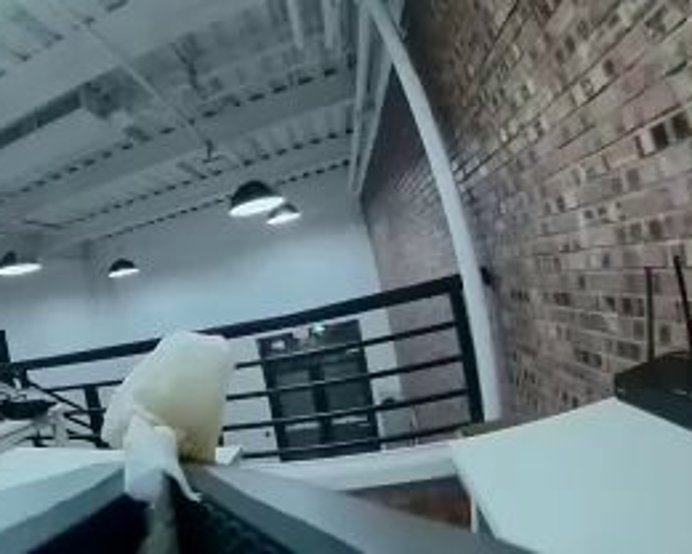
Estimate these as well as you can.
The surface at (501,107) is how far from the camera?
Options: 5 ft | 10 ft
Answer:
5 ft
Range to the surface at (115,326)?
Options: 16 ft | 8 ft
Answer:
16 ft
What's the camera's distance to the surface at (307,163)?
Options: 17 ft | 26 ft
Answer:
17 ft
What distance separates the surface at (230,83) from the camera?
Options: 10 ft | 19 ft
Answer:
10 ft
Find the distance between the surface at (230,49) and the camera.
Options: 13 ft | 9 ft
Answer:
9 ft
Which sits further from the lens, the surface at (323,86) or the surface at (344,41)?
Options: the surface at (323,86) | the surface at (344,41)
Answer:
the surface at (323,86)
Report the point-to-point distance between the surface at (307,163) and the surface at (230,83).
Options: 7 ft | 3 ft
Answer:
7 ft
